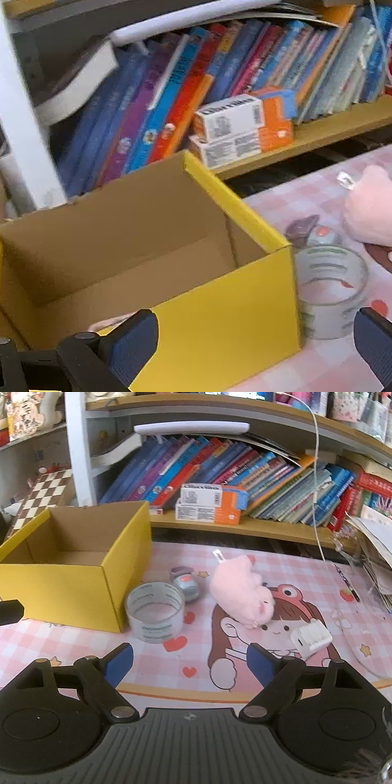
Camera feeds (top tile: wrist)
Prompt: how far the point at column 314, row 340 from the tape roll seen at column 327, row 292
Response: Best guess: 0.063 m.

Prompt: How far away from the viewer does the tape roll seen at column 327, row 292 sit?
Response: The depth is 0.359 m.

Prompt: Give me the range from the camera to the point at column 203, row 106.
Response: 0.553 m, roughly.

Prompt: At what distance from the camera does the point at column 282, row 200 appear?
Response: The point at column 282, row 200 sits about 0.517 m away.

